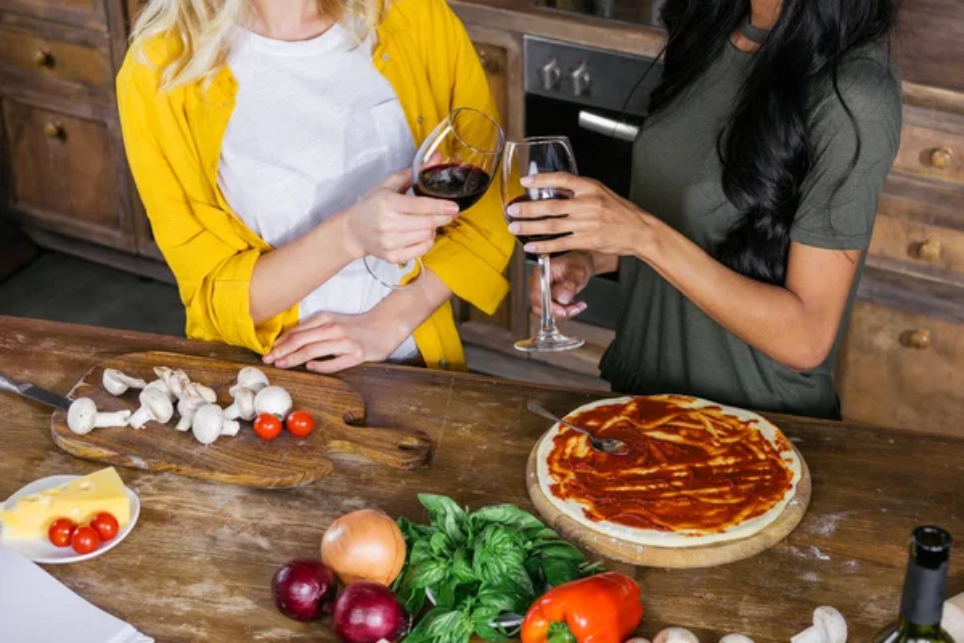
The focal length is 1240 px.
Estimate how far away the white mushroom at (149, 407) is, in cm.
175.1
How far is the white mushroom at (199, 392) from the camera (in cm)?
178.5
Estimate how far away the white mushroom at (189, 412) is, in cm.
174.7
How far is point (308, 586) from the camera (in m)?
1.40
